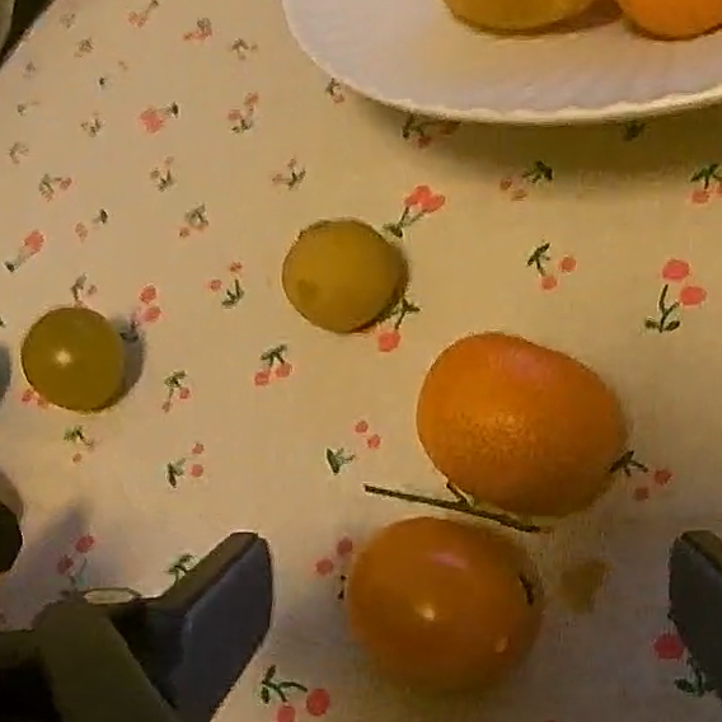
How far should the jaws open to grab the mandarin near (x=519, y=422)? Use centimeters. 4.0 cm
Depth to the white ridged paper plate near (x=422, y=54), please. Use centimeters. 23.5 cm
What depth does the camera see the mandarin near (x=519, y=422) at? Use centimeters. 16.8 cm
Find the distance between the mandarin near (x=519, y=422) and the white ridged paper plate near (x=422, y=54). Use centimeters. 11.2 cm
